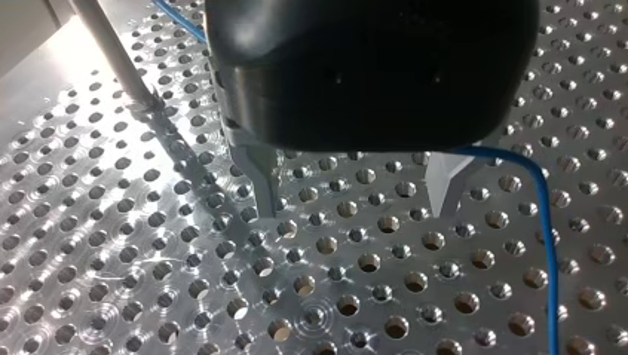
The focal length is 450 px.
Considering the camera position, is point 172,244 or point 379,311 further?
point 172,244

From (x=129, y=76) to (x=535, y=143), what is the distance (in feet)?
0.680

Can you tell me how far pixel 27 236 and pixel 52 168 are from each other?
4.2 centimetres

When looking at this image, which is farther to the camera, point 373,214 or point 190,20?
point 190,20

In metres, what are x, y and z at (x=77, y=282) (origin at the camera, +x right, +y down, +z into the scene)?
(-0.104, 0.047, 0.200)

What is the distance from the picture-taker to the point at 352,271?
185mm

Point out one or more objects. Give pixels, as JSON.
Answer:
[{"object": "cable", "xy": [545, 229]}]

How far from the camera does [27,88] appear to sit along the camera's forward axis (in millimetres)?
291

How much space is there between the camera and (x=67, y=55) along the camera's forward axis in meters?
0.305

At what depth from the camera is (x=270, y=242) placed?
198 mm

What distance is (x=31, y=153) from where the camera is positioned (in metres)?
0.254

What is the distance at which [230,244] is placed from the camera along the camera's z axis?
0.202 metres

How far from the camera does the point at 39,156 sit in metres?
0.252

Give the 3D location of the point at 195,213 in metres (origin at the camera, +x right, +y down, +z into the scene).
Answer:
(-0.056, 0.017, 0.214)

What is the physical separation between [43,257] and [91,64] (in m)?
0.139

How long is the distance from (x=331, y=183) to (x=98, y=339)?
0.389 feet

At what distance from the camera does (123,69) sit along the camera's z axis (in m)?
0.241

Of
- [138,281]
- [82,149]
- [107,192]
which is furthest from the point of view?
[82,149]
